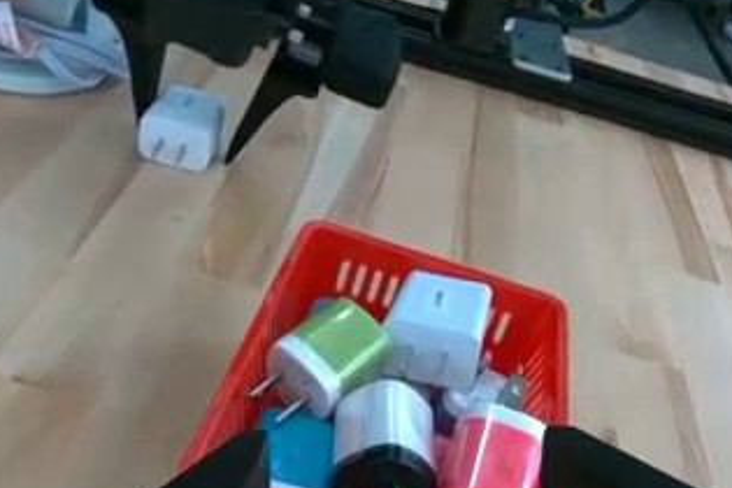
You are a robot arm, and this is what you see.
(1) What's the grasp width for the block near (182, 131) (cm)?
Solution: 4.5
